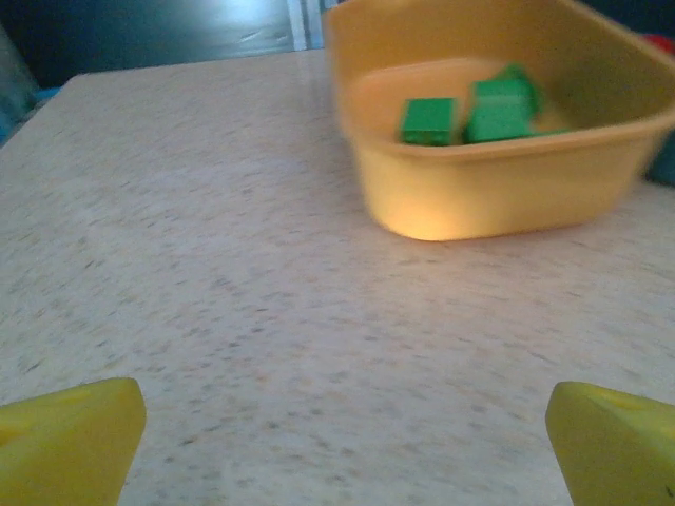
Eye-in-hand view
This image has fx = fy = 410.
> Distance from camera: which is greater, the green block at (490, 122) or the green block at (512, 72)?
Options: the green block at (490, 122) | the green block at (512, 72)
the green block at (512, 72)
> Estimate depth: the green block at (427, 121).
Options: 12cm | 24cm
24cm
